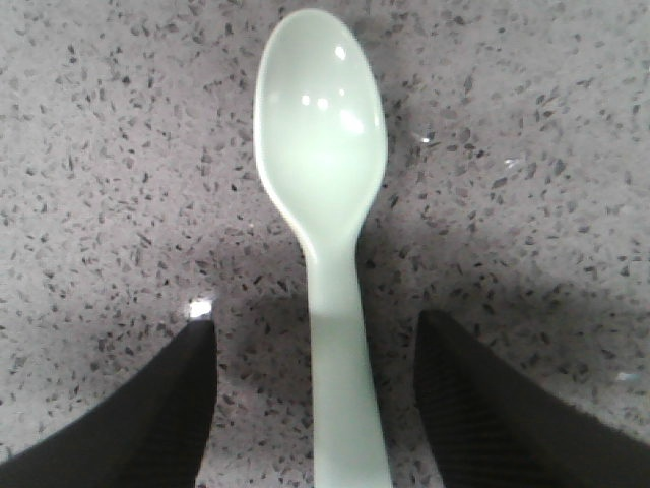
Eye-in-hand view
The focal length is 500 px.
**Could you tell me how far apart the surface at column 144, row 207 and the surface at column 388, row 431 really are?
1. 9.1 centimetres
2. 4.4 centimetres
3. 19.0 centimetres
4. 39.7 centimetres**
1

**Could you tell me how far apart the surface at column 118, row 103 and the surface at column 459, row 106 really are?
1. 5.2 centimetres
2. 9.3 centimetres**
2

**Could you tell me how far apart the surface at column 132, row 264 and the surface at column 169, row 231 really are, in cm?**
1.4 centimetres.

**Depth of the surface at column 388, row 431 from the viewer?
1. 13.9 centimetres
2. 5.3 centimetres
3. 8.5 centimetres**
1

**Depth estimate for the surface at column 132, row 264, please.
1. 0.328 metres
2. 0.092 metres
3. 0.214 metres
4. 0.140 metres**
4

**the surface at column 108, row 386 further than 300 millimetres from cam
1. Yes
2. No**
2

